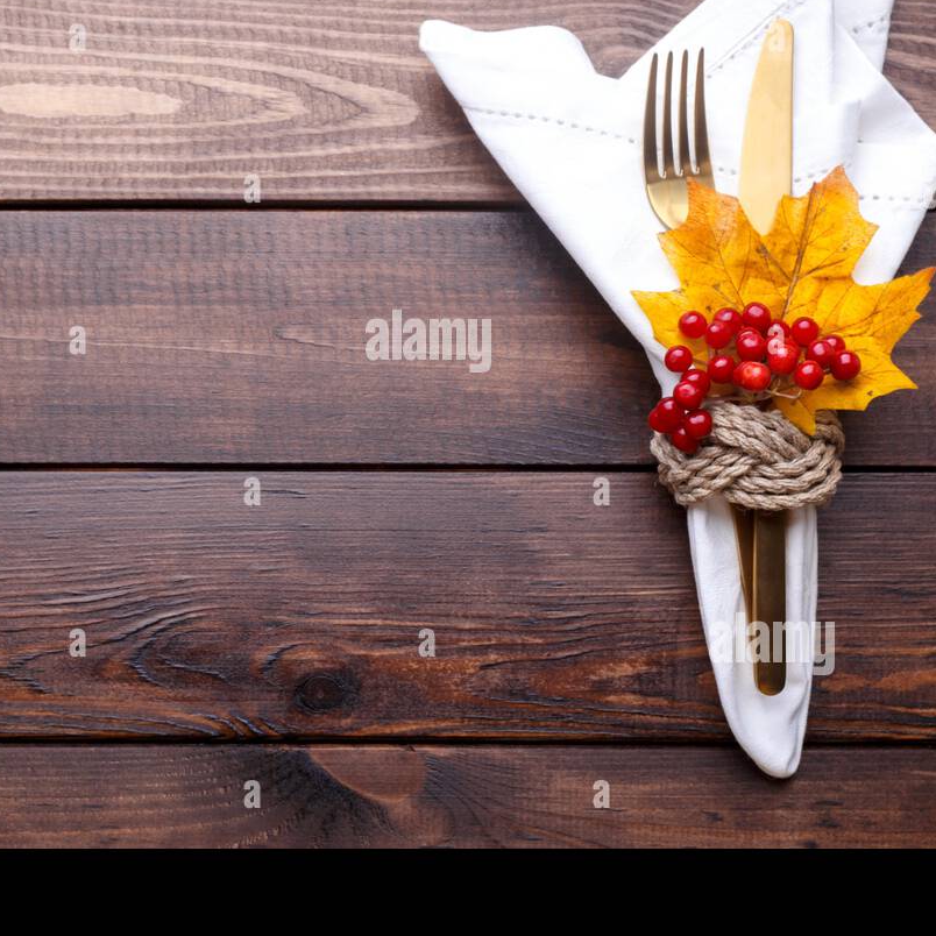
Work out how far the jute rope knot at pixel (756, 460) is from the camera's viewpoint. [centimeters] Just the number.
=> 43.3
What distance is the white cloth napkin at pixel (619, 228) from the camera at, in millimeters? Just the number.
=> 453
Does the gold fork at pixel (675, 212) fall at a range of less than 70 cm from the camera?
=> Yes
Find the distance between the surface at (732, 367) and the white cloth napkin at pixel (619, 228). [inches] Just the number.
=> 2.3
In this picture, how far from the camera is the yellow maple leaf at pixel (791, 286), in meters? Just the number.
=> 0.435
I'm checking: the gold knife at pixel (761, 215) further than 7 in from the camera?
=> Yes
